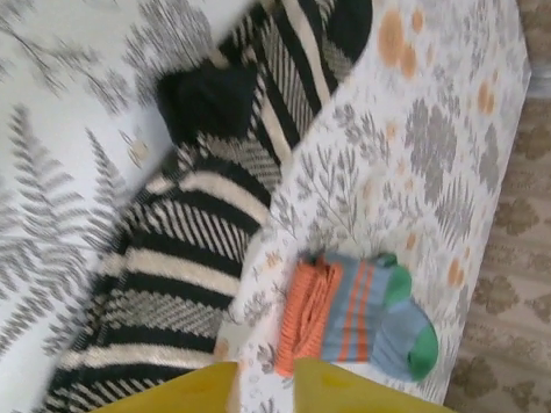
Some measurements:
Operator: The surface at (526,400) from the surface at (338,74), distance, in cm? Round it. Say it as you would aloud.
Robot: sixty-two centimetres
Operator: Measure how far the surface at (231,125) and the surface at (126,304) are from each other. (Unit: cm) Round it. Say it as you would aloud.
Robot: ten centimetres
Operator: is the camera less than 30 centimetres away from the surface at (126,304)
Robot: yes
